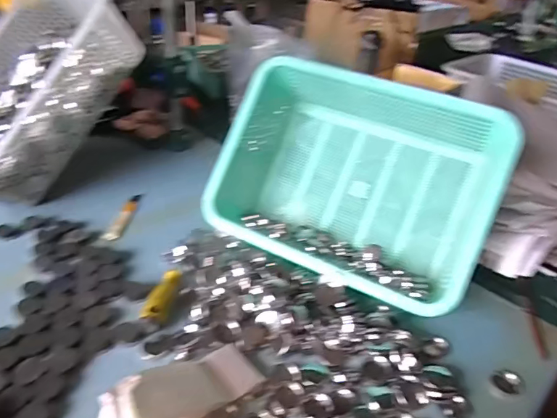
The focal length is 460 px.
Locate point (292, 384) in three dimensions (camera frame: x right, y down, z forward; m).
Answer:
(0.016, 0.204, 0.530)

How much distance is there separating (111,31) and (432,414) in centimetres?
72.4

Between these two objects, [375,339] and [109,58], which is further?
[109,58]

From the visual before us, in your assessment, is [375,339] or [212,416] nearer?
[212,416]

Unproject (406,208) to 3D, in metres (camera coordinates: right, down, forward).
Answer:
(0.213, -0.001, 0.763)

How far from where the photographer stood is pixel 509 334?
0.640 metres

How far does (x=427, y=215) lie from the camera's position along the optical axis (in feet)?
2.425

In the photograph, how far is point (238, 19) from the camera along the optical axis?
1.466 meters

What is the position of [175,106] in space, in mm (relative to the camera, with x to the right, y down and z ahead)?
(-229, -227, 1013)

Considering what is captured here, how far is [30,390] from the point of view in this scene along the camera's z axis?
503 mm

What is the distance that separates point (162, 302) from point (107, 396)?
166 millimetres

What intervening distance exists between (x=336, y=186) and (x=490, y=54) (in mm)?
1194

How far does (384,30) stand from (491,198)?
103.1 cm

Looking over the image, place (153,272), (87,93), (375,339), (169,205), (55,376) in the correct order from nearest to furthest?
(55,376)
(375,339)
(153,272)
(87,93)
(169,205)

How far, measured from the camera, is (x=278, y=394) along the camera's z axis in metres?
0.522

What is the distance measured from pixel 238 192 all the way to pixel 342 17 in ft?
3.071

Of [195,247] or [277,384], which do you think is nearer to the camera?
[277,384]

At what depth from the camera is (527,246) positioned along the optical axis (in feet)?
2.084

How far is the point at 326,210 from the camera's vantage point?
78.9 centimetres

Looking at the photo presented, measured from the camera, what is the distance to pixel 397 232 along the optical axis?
0.752m

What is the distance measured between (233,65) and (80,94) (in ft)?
1.284

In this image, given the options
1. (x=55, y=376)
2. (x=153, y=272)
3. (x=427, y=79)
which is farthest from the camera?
(x=427, y=79)

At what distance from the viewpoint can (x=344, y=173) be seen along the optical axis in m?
0.792
